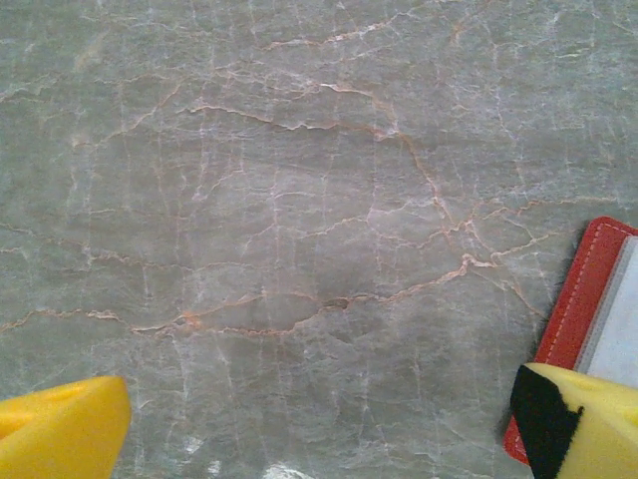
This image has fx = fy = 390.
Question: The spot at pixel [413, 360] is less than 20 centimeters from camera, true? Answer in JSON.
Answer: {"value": true}

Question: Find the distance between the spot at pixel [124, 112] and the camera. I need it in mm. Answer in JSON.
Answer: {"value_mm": 191}

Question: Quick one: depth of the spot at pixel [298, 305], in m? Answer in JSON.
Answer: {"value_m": 0.172}

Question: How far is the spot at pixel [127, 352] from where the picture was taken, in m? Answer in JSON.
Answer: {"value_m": 0.175}

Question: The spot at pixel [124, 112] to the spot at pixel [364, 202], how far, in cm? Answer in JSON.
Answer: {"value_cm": 12.5}

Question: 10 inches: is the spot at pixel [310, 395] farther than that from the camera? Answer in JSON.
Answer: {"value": false}

